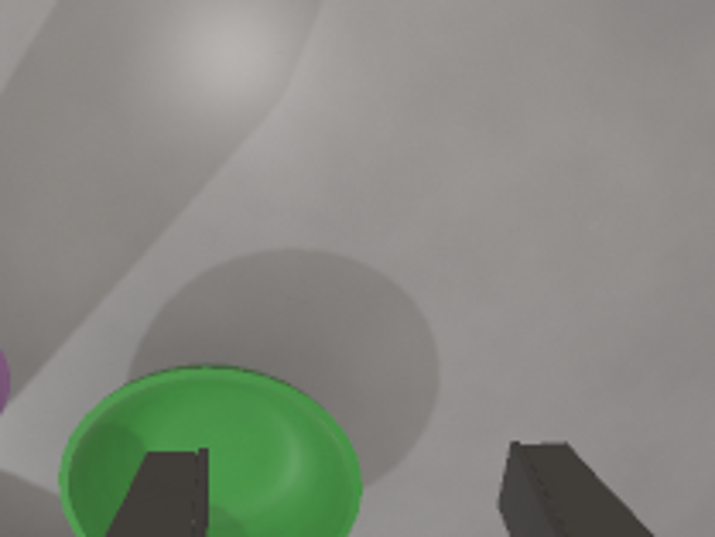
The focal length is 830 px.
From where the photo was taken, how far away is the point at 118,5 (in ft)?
0.701

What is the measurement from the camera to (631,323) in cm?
27.7

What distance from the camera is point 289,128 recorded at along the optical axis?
0.769ft

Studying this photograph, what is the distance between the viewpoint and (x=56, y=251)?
23.9 cm

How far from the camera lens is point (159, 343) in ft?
0.839

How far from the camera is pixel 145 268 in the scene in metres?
0.245

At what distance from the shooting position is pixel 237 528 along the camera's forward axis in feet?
0.917

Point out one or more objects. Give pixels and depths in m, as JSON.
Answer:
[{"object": "bowl", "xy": [254, 470], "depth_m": 0.275}]
